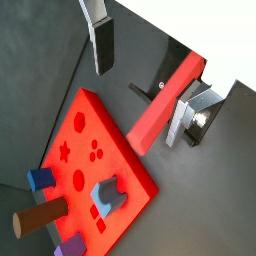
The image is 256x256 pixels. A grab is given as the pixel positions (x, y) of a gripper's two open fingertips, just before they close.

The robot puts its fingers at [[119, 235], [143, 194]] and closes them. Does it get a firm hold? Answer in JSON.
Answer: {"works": false, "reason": "misses"}

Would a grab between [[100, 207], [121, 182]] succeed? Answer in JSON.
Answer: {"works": true}

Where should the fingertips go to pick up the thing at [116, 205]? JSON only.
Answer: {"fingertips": [[99, 175], [124, 215]]}

